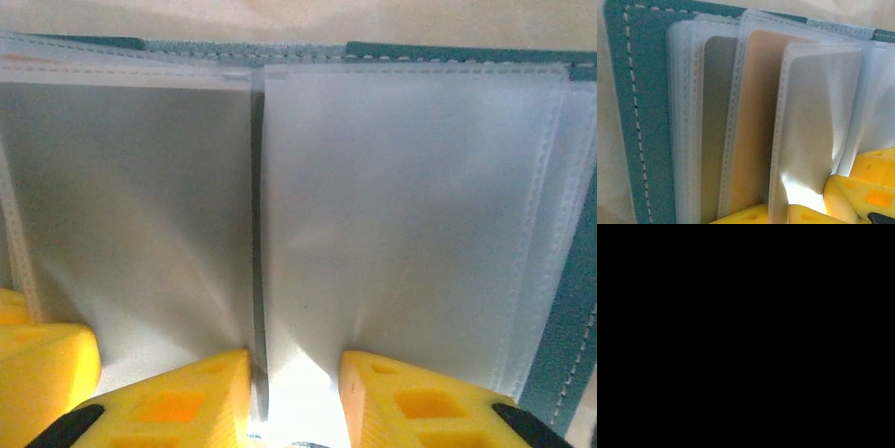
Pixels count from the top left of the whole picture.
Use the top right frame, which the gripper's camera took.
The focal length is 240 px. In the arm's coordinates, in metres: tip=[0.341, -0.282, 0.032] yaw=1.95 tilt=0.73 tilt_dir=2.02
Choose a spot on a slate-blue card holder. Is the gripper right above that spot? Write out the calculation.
Slate-blue card holder: at (639, 100)
Spot straight below the gripper: (778, 215)
Gap right in the image: about -0.036 m
Gap up in the image: about 0.051 m
Image right, in the arm's axes = (cos(yaw), sin(yaw)) = (cos(1.95), sin(1.95)) = (-0.370, 0.929)
Image up, in the arm's axes = (-sin(yaw), cos(yaw)) = (-0.929, -0.370)
Move = gap right * image right + gap up * image up = -0.036 * (-0.370, 0.929) + 0.051 * (-0.929, -0.370) = (-0.034, -0.052) m
New position = tip + move = (0.341, -0.282) + (-0.034, -0.052) = (0.307, -0.334) m
Distance to move = sqrt((-0.034)^2 + (-0.052)^2) = 0.062 m
Lined up (within 0.02 m)? 0.062 >= 0.02, so no
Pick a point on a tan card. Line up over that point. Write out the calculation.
Tan card: at (756, 118)
Spot straight below the gripper: (778, 215)
Gap right in the image: about -0.006 m
Gap up in the image: about 0.040 m
Image right, in the arm's axes = (cos(yaw), sin(yaw)) = (cos(1.95), sin(1.95)) = (-0.370, 0.929)
Image up, in the arm's axes = (-sin(yaw), cos(yaw)) = (-0.929, -0.370)
Move = gap right * image right + gap up * image up = -0.006 * (-0.370, 0.929) + 0.040 * (-0.929, -0.370) = (-0.035, -0.020) m
New position = tip + move = (0.341, -0.282) + (-0.035, -0.020) = (0.306, -0.302) m
Distance to move = sqrt((-0.035)^2 + (-0.020)^2) = 0.040 m
Lined up before moving (within 0.02 m)? 0.040 >= 0.02, so no
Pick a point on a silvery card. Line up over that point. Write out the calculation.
Silvery card: at (716, 118)
Spot straight below the gripper: (778, 215)
Gap right in the image: about -0.018 m
Gap up in the image: about 0.043 m
Image right, in the arm's axes = (cos(yaw), sin(yaw)) = (cos(1.95), sin(1.95)) = (-0.370, 0.929)
Image up, in the arm's axes = (-sin(yaw), cos(yaw)) = (-0.929, -0.370)
Move = gap right * image right + gap up * image up = -0.018 * (-0.370, 0.929) + 0.043 * (-0.929, -0.370) = (-0.033, -0.033) m
New position = tip + move = (0.341, -0.282) + (-0.033, -0.033) = (0.308, -0.315) m
Distance to move = sqrt((-0.033)^2 + (-0.033)^2) = 0.047 m
Lined up before moving (within 0.02 m)? 0.047 >= 0.02, so no
